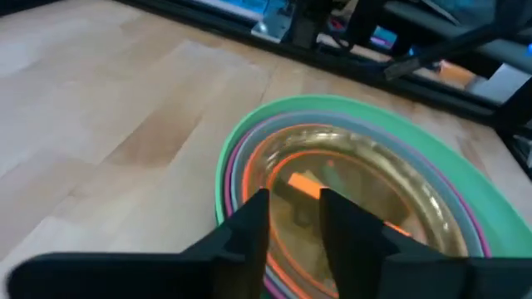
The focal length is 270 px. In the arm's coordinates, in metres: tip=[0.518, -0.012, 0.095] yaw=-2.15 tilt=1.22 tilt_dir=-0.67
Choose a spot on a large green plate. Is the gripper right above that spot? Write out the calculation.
Large green plate: at (509, 235)
Going straight down, the gripper lands at: (245, 295)
Gap right in the image ≈ 0.211 m
Gap up in the image ≈ 0.054 m
Image right, in the arm's axes = (cos(yaw), sin(yaw)) = (cos(-2.15), sin(-2.15)) = (-0.547, -0.837)
Image up, in the arm's axes = (-sin(yaw), cos(yaw)) = (0.837, -0.547)
Move = gap right · image right + gap up · image up = 0.211 · (-0.547, -0.837) + 0.054 · (0.837, -0.547) = (-0.070, -0.206) m
New position = tip + move = (0.518, -0.012) + (-0.070, -0.206) = (0.448, -0.218) m
Length of the move = √((-0.070)² + (-0.206)²) = 0.218 m
Lined up (within 0.02 m)? 0.218 ≥ 0.02, so no
